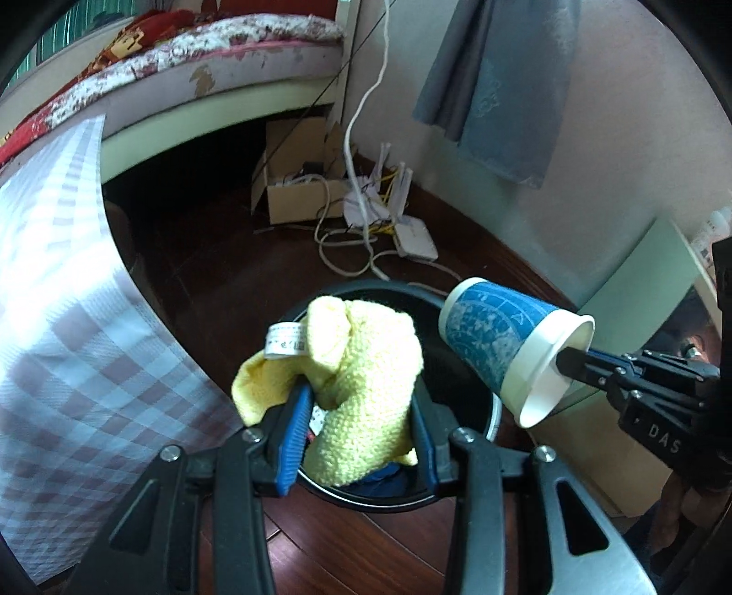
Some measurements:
the yellow cloth at (366, 380) camera depth (cm): 9.1
the spot at (569, 340) observed depth (cm): 13.5
point-to-point distance the spot at (359, 149)–the yellow cloth at (366, 380) (cm): 94.1
distance from camera to the bin at (456, 389) (cm): 32.1
camera distance the spot at (282, 158) minus the spot at (265, 249) (cm): 11.2
measured depth of the spot at (359, 149) (cm): 83.5
camera depth of the spot at (168, 359) (cm): 9.7
